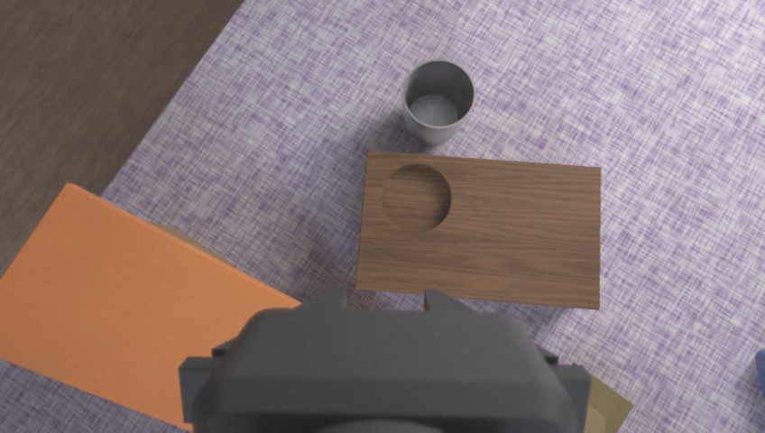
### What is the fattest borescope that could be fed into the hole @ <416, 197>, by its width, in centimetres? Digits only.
4.5

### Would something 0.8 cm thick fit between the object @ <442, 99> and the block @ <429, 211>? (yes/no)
Yes

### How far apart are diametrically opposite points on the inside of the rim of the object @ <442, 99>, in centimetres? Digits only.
4.4

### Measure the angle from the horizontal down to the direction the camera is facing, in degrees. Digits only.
82

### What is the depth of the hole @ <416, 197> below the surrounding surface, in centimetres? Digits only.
0.6

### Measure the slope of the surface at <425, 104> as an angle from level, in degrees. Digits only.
0

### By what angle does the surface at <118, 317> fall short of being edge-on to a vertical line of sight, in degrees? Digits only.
67

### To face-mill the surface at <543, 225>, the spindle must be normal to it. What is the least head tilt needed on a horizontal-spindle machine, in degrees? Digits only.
90

